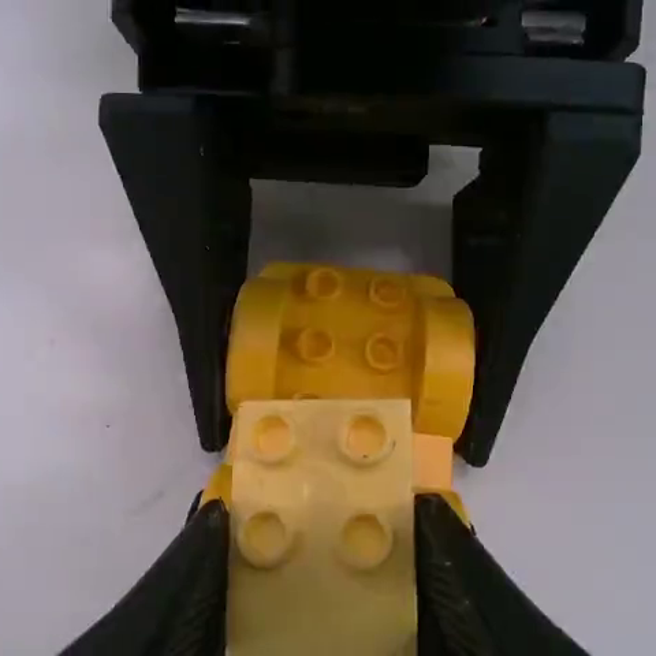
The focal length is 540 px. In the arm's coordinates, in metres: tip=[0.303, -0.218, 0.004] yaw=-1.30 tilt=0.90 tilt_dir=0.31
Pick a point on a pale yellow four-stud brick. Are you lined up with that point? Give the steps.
Pale yellow four-stud brick: pixel (320, 589)
Going straight down, the gripper lands at: (323, 526)
Offset right in the picture ≈ 0.000 m
Offset up in the picture ≈ -0.010 m
Picture right, in the arm's axes = (cos(yaw), sin(yaw)) = (cos(-1.30), sin(-1.30)) = (0.267, -0.964)
Picture up, in the arm's axes = (-sin(yaw), cos(yaw)) = (0.964, 0.267)
Move = offset right × picture right + offset up × picture up = 0.000 × (0.267, -0.964) + (-0.010) × (0.964, 0.267) = (-0.010, -0.003) m
Goal = tip + move = (0.303, -0.218) + (-0.010, -0.003) = (0.293, -0.221) m
Length of the move = √((-0.010)² + (-0.003)²) = 0.010 m
Lined up (within 0.02 m)? 0.010 < 0.02, so yes
